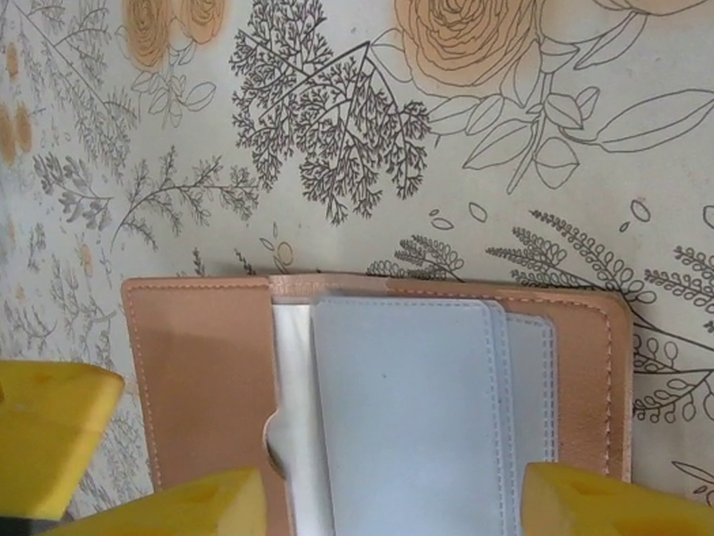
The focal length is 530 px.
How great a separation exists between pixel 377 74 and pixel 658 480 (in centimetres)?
11.0

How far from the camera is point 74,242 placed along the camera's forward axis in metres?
0.305

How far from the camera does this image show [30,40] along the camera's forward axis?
0.995 feet

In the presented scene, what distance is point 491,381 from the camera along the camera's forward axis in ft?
0.380

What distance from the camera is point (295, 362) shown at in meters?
0.149

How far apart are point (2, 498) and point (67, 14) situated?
0.721ft

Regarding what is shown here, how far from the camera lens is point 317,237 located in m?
0.159

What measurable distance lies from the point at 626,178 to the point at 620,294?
0.022 m

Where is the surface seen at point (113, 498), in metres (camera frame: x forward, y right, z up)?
(0.328, -0.150, -0.142)

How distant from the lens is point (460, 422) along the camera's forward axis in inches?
4.78

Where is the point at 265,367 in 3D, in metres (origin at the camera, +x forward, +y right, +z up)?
(0.156, -0.026, -0.029)

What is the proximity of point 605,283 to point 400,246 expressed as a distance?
52 mm

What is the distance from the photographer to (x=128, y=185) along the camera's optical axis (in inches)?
9.62

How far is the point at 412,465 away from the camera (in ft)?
0.428

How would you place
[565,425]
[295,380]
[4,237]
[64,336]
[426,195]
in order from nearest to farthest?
[565,425], [426,195], [295,380], [64,336], [4,237]

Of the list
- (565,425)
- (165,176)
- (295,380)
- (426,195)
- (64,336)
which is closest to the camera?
(565,425)

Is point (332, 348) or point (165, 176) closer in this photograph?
point (332, 348)

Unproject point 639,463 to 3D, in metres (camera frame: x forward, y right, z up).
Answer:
(0.100, 0.056, -0.038)

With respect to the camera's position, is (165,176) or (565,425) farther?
(165,176)

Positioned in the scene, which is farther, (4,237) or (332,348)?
(4,237)

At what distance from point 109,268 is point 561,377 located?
0.238 meters

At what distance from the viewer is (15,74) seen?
1.087ft

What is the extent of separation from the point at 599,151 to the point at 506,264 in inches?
1.19
